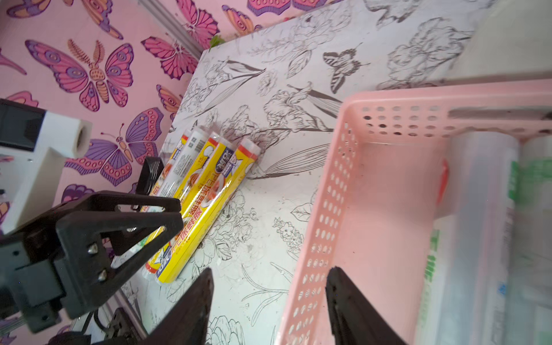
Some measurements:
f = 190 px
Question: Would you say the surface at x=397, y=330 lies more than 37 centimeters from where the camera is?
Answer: No

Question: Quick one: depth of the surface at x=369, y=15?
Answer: About 34.1 centimeters

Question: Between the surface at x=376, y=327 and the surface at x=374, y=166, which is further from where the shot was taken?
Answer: The surface at x=374, y=166

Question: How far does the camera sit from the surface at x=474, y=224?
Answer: About 15.9 centimeters

